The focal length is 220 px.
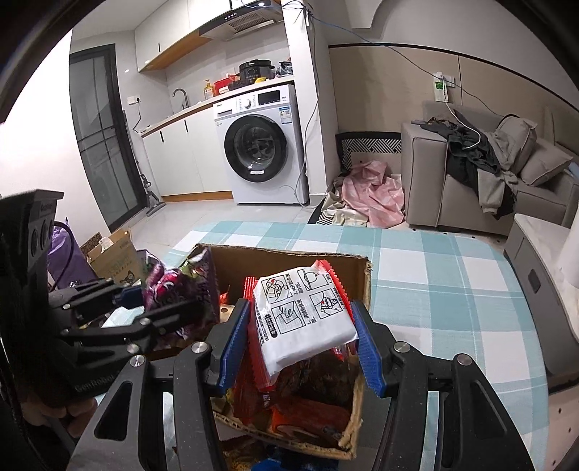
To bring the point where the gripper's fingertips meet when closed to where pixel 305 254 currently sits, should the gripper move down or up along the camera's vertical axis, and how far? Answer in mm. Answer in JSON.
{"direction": "up", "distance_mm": 33}

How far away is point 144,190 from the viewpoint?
2418mm

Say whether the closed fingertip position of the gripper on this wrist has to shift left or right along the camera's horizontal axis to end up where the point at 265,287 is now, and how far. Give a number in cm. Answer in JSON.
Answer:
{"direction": "left", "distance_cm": 2.1}

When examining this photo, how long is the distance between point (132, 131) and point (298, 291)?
3219 millimetres

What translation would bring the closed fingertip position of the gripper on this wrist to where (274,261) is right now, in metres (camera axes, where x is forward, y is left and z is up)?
(0.128, 0.031, 0.024)

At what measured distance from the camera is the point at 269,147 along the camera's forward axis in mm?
1671

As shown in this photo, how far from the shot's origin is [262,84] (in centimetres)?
133.8

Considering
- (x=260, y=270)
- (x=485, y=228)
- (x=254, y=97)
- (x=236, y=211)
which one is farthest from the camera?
(x=236, y=211)

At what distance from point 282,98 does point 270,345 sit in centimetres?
169.2

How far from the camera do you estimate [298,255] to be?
0.241m

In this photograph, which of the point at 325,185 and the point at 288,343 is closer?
the point at 288,343

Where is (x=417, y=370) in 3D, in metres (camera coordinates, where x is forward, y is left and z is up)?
(0.061, -0.040, -0.041)

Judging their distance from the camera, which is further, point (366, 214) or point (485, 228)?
point (366, 214)

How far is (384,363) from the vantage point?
6.9cm

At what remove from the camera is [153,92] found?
1.947m

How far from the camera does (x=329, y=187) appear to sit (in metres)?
1.858

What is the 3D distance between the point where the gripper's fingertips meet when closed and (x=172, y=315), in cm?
11.2

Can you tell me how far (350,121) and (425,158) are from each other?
1.044m

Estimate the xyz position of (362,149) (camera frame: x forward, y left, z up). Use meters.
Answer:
(1.977, -0.620, 1.005)

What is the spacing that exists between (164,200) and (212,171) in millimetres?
1142

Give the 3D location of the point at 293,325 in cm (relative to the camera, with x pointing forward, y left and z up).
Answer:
(10.8, 0.3, -3.8)

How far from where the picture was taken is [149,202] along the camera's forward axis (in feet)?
8.230

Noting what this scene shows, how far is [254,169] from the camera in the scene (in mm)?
1771

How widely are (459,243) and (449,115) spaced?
1609 mm

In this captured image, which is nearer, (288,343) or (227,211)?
(288,343)

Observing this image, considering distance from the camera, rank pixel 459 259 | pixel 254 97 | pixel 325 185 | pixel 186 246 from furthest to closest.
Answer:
pixel 325 185 → pixel 254 97 → pixel 186 246 → pixel 459 259

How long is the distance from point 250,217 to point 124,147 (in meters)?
2.064
